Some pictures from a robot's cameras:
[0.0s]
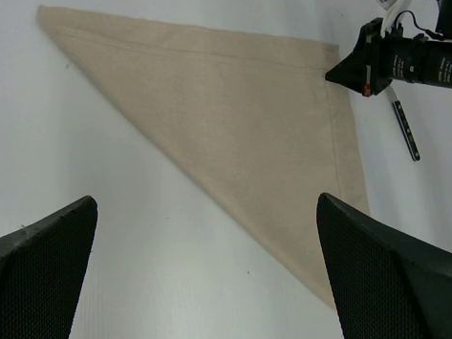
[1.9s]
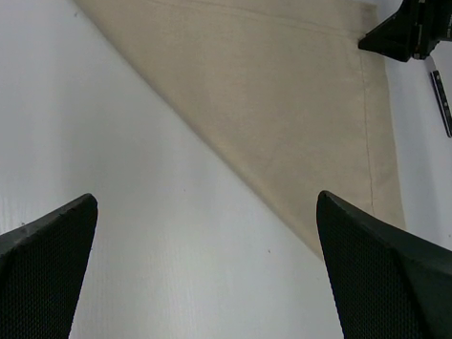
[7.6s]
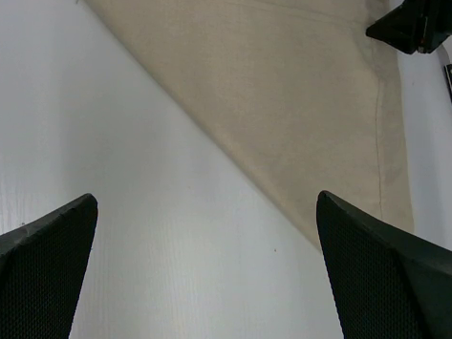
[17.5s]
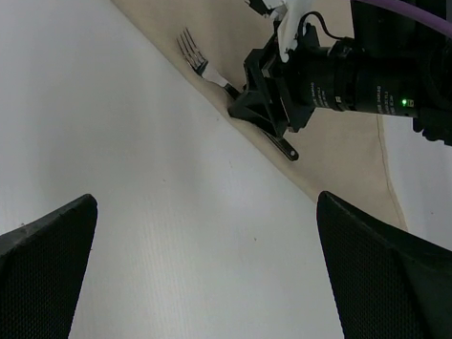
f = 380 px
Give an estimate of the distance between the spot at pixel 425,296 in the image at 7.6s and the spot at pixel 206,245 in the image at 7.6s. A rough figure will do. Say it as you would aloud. fourteen inches
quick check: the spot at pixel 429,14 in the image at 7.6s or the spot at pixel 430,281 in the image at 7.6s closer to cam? the spot at pixel 430,281 in the image at 7.6s
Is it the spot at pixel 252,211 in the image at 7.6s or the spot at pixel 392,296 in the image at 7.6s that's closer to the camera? the spot at pixel 392,296 in the image at 7.6s
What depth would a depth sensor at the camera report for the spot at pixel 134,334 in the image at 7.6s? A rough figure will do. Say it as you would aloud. fifteen inches
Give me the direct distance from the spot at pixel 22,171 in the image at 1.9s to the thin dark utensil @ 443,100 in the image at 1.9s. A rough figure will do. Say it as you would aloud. twenty-five inches
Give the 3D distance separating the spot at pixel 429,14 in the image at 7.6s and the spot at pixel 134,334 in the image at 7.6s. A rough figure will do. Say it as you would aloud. twenty inches
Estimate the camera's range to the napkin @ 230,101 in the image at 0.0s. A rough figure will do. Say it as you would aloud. twenty-two inches
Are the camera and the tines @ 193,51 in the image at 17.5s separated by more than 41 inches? no
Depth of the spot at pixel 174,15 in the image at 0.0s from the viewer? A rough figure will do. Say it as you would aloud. twenty-one inches
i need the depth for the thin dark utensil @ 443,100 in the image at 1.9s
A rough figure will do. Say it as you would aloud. twenty-five inches
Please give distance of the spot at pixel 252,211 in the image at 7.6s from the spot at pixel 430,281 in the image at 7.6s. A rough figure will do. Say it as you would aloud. fifteen inches
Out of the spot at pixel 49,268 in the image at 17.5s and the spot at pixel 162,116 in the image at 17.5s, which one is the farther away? the spot at pixel 162,116 in the image at 17.5s
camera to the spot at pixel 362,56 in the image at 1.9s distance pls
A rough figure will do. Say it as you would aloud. twenty-three inches
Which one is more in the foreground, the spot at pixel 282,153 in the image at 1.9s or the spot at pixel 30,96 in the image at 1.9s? the spot at pixel 30,96 in the image at 1.9s
